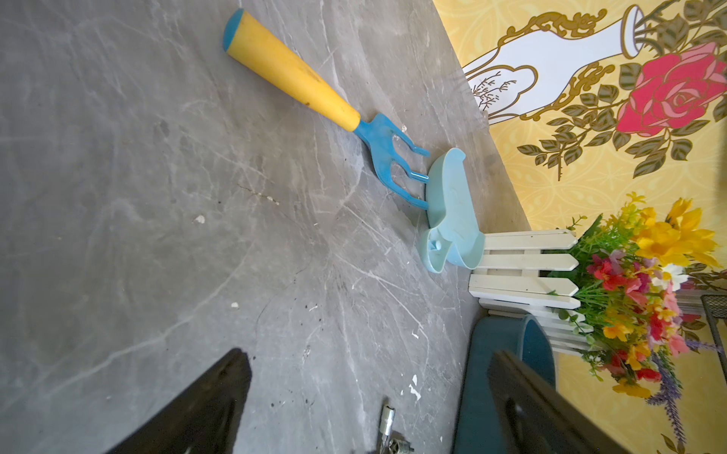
How far apart are the fingertips and the yellow-handled rake at (294, 75)? (Unit: centimetres) Roughly is fine.
Answer:
17 centimetres
